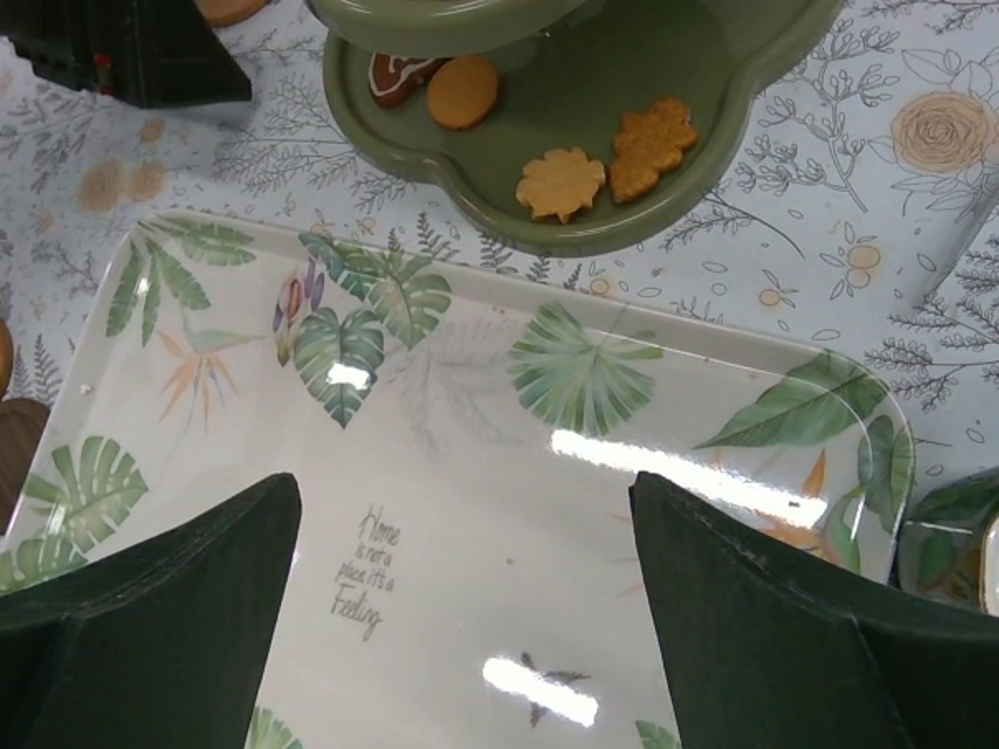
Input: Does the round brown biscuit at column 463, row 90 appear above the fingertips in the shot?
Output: Yes.
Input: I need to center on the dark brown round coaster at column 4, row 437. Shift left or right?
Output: Left, that's it.
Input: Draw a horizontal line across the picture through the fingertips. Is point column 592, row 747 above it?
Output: No.
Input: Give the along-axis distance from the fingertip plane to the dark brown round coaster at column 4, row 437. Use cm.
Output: I'd say 17.4cm.
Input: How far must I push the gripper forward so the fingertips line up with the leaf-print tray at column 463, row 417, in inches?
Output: Something like 4.8in.
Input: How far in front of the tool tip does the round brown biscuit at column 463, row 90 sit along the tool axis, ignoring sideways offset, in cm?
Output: Approx. 28.0cm.
